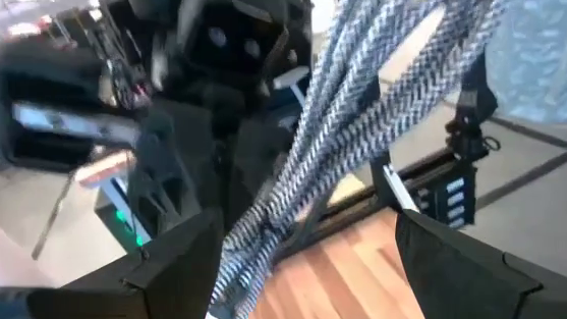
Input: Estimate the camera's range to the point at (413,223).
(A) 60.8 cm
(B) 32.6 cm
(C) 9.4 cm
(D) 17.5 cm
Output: (C)
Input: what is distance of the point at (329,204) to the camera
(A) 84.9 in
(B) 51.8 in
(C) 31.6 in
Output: (C)
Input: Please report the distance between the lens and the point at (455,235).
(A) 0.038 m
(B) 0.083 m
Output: (B)
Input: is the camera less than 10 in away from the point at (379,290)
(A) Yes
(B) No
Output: (B)
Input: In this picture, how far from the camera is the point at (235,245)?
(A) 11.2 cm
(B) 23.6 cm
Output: (A)
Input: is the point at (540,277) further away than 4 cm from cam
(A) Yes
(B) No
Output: (A)
